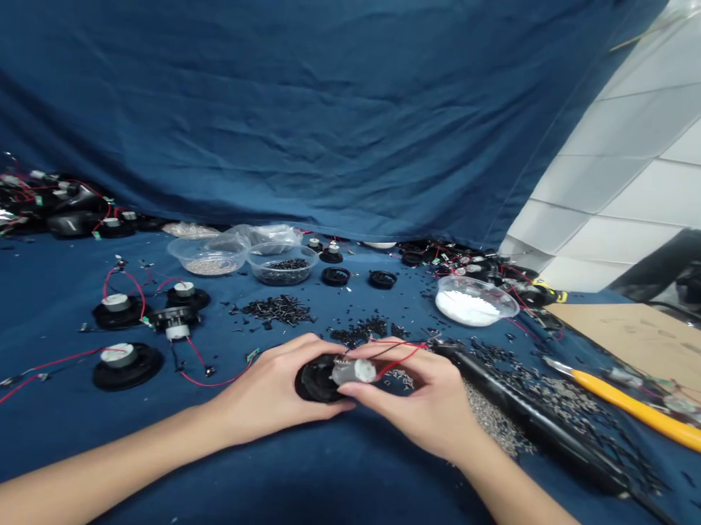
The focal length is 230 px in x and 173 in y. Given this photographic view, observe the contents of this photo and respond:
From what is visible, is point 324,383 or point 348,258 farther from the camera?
point 348,258

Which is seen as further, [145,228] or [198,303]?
[145,228]

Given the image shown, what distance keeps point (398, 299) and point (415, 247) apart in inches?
11.25

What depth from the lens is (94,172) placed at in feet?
1.54

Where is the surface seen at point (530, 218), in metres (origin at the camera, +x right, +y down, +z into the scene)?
(0.453, -0.147, 0.615)

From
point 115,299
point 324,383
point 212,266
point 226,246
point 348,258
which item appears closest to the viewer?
point 324,383

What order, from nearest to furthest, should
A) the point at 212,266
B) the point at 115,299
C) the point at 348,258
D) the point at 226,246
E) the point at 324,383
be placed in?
the point at 324,383 < the point at 115,299 < the point at 212,266 < the point at 226,246 < the point at 348,258

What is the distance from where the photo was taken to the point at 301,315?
372mm

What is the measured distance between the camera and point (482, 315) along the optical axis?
0.42m

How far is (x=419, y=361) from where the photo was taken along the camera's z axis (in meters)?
0.18

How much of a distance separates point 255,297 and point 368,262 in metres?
0.31

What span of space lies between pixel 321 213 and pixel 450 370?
1.616 ft

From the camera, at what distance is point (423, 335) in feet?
1.25

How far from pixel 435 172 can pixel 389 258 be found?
0.29 meters

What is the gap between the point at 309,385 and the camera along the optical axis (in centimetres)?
20.9

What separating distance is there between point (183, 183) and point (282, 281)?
0.37 m

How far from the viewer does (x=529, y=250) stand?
618mm

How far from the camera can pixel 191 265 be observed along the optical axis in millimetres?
428

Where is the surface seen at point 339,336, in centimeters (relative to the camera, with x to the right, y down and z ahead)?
(-1.7, 14.7, 34.9)

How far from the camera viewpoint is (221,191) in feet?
1.67

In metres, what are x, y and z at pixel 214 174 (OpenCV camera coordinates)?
(-0.298, -0.255, 0.496)

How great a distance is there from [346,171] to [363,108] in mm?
148

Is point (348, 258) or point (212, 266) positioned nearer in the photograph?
point (212, 266)
